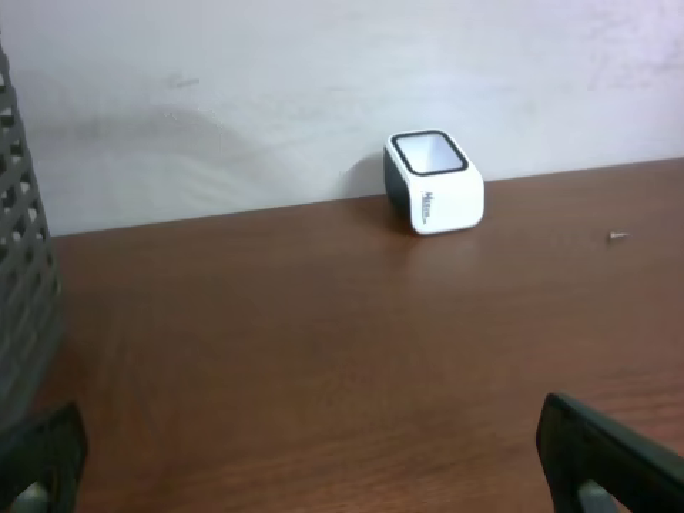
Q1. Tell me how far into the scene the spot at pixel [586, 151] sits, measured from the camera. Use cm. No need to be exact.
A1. 70

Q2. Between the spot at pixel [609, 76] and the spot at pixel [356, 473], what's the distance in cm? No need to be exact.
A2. 64

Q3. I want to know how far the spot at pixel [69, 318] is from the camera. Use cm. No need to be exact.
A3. 42

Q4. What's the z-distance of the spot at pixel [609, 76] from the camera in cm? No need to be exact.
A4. 65

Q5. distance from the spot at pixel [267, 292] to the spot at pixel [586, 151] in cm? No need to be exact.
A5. 53

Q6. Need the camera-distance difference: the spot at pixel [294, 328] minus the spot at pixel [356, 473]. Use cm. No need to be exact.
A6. 12

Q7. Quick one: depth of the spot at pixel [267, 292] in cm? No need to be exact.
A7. 45

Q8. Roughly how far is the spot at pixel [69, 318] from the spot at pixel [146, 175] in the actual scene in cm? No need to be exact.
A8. 23

